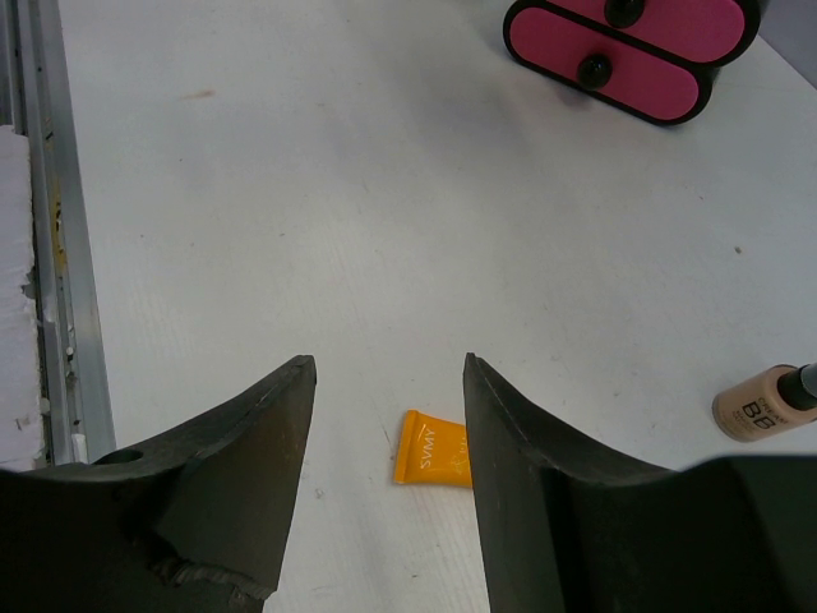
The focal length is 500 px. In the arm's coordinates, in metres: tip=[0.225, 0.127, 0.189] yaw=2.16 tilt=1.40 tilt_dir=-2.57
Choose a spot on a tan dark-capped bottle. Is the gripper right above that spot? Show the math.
Tan dark-capped bottle: at (775, 401)
Going straight down, the gripper lands at: (366, 483)
Error right in the picture ≈ 0.236 m
Error up in the picture ≈ 0.040 m
Picture right, in the arm's axes = (cos(yaw), sin(yaw)) = (cos(2.16), sin(2.16)) = (-0.556, 0.831)
Picture up, in the arm's axes = (-sin(yaw), cos(yaw)) = (-0.831, -0.556)
Move = error right × picture right + error up × picture up = 0.236 × (-0.556, 0.831) + 0.040 × (-0.831, -0.556) = (-0.164, 0.174) m
Target = tip + move = (0.225, 0.127) + (-0.164, 0.174) = (0.061, 0.301) m
Distance to move = √((-0.164)² + 0.174²) = 0.239 m
Lined up (within 0.02 m)? 0.239 ≥ 0.02, so no
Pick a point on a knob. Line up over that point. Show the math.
Knob: at (594, 73)
Going straight down, the gripper lands at: (366, 483)
Error right in the picture ≈ 0.181 m
Error up in the picture ≈ 0.341 m
Picture right, in the arm's axes = (cos(yaw), sin(yaw)) = (cos(2.16), sin(2.16)) = (-0.556, 0.831)
Picture up, in the arm's axes = (-sin(yaw), cos(yaw)) = (-0.831, -0.556)
Move = error right × picture right + error up × picture up = 0.181 × (-0.556, 0.831) + 0.341 × (-0.831, -0.556) = (-0.384, -0.039) m
Target = tip + move = (0.225, 0.127) + (-0.384, -0.039) = (-0.159, 0.088) m
Distance to move = √((-0.384)² + (-0.039)²) = 0.386 m
Lined up before the move (within 0.02 m)? 0.386 ≥ 0.02, so no
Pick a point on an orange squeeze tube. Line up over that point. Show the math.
Orange squeeze tube: at (432, 456)
Going straight down, the gripper lands at: (366, 483)
Error right in the picture ≈ 0.038 m
Error up in the picture ≈ 0.013 m
Picture right, in the arm's axes = (cos(yaw), sin(yaw)) = (cos(2.16), sin(2.16)) = (-0.556, 0.831)
Picture up, in the arm's axes = (-sin(yaw), cos(yaw)) = (-0.831, -0.556)
Move = error right × picture right + error up × picture up = 0.038 × (-0.556, 0.831) + 0.013 × (-0.831, -0.556) = (-0.032, 0.024) m
Target = tip + move = (0.225, 0.127) + (-0.032, 0.024) = (0.193, 0.151) m
Distance to move = √((-0.032)² + 0.024²) = 0.040 m
Lined up before the move (within 0.02 m)? 0.040 ≥ 0.02, so no
